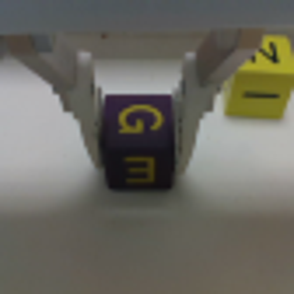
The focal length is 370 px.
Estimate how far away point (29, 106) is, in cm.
22.8
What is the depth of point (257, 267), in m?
0.164
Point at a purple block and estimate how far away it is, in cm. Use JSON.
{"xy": [145, 145], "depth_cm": 17.1}
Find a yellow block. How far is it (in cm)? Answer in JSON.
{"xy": [260, 85], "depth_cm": 20.7}
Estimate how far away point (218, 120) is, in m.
0.221
